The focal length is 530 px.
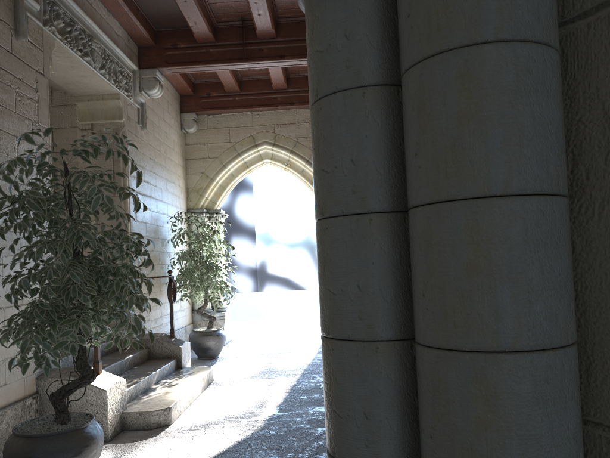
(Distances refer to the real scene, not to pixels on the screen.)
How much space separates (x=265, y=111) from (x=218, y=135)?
67 centimetres

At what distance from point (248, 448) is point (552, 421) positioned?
229 centimetres

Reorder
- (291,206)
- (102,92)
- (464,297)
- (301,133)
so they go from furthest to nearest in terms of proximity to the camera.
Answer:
(291,206)
(301,133)
(102,92)
(464,297)

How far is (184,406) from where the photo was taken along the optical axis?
3648 millimetres

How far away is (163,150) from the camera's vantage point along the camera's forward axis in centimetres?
579

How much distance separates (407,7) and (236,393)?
11.8 feet

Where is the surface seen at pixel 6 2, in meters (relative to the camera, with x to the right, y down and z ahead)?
(-1.68, -1.41, 2.96)

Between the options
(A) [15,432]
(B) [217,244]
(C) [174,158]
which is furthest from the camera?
(C) [174,158]

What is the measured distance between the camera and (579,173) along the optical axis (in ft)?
2.94

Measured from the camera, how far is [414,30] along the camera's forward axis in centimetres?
86

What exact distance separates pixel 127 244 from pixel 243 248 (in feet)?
20.1

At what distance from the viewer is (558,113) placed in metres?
0.82

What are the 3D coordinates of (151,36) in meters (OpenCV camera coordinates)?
(-1.45, -2.04, 4.96)

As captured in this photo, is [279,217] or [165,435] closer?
[165,435]

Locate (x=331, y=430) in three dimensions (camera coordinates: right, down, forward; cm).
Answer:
(5, 34, 103)

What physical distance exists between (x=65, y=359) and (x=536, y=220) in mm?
3599

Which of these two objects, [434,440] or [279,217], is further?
[279,217]

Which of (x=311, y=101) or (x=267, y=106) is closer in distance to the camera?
(x=311, y=101)

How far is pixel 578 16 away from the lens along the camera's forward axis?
89 centimetres

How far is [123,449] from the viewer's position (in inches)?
114

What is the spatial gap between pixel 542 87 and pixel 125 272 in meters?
2.11

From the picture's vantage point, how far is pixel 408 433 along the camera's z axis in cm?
95

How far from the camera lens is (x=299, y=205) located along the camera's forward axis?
8.53 m
